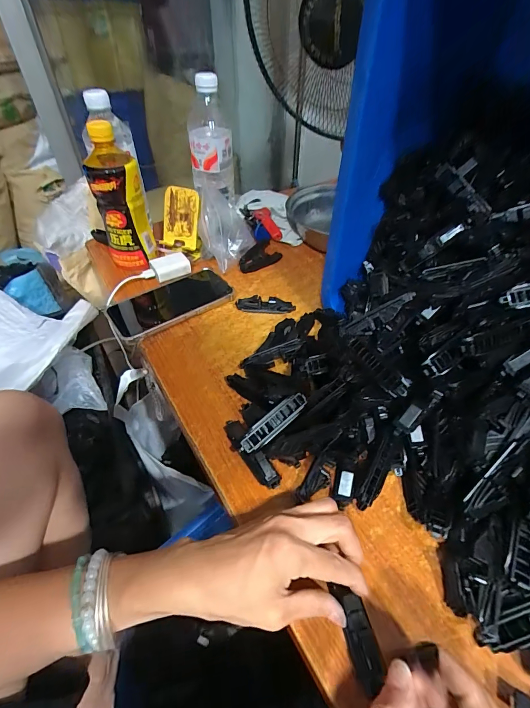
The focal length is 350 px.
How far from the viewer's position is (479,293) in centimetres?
33.5

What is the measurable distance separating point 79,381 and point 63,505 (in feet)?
1.53

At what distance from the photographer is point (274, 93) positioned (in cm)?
120.0

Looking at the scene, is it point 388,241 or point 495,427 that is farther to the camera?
point 388,241

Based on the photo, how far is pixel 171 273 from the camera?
52.0 cm

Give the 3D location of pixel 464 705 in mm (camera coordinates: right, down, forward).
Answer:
(96, 169, 167)

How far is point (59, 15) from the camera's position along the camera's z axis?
1.36 m

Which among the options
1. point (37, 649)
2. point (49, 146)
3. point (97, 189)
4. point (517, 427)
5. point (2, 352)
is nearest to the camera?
point (37, 649)

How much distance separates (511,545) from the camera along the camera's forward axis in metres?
0.24

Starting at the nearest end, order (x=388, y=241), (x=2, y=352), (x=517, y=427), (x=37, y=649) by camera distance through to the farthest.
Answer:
(x=37, y=649)
(x=517, y=427)
(x=388, y=241)
(x=2, y=352)

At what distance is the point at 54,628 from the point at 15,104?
1769 millimetres

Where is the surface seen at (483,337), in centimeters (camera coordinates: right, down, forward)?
(18.2, -1.3, 28.9)

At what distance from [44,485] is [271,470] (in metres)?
0.21

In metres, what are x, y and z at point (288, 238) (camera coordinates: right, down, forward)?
(0.041, -0.200, 0.605)

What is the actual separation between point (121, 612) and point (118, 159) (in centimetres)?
51.7

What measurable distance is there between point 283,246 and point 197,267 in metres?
0.15

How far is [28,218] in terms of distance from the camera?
3.808ft

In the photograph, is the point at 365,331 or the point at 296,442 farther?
the point at 365,331

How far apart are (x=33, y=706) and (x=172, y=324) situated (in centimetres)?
38.8

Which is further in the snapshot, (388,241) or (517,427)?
(388,241)

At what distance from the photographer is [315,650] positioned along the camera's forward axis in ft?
0.77

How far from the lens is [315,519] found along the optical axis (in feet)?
0.80

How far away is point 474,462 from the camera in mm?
268
